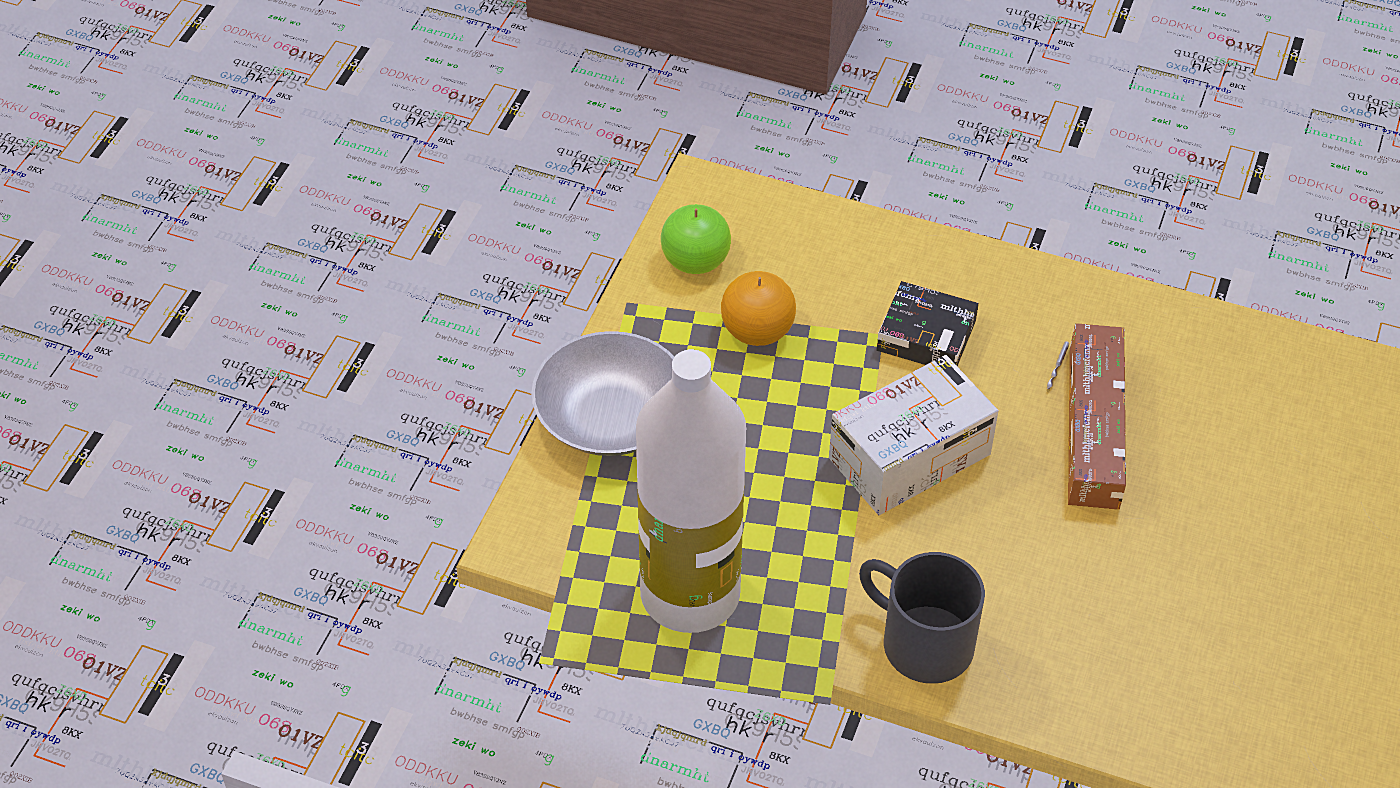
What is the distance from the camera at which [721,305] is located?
6.944 feet

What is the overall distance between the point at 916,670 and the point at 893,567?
0.294ft

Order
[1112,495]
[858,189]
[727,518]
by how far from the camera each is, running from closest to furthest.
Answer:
[727,518] < [1112,495] < [858,189]

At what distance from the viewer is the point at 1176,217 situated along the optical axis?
3.407 m

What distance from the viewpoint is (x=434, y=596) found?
9.726ft

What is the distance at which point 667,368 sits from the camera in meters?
2.084

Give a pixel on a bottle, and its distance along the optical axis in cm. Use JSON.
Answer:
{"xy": [690, 499], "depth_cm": 177.9}

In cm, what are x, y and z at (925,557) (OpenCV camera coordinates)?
(19.1, 13.8, 188.6)

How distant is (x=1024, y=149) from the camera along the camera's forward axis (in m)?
3.497

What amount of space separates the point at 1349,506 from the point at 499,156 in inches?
70.03

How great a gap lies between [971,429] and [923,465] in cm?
5.4

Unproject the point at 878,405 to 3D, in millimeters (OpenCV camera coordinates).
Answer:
(160, 10, 2005)

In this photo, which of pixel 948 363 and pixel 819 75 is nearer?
pixel 948 363

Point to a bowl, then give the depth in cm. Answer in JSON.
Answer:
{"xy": [599, 390], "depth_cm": 209.5}

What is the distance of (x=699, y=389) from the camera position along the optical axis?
5.640 feet

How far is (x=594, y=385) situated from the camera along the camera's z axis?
2098 mm

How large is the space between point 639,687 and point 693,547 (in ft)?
3.542

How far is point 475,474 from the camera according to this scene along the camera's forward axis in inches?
121.72

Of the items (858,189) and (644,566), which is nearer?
(644,566)
